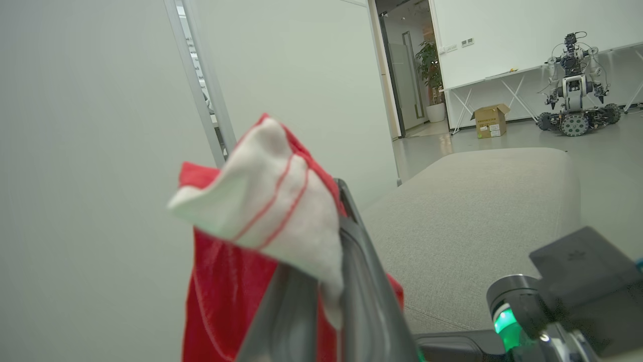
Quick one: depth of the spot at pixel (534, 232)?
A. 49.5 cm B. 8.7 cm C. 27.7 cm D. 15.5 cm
A
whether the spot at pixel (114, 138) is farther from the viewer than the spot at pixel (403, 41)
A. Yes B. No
B
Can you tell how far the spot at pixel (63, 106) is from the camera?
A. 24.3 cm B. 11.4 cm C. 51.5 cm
C
